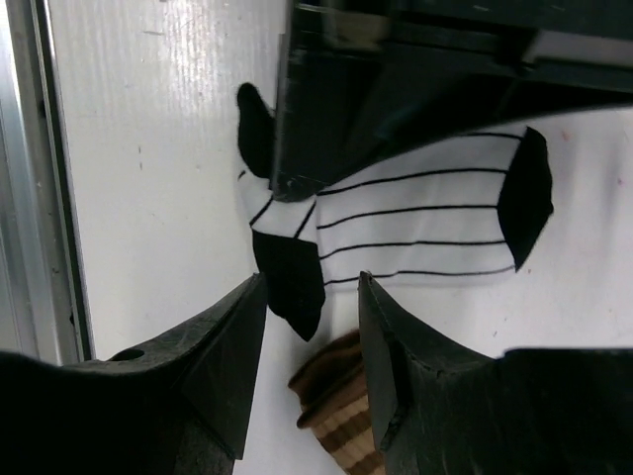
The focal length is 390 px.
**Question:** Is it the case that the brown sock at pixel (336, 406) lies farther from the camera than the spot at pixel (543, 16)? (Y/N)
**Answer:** Y

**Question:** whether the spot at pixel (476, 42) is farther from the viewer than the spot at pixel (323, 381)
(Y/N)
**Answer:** N

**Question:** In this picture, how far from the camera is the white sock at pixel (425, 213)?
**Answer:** 20 cm

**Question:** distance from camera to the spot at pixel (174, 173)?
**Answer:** 19 cm

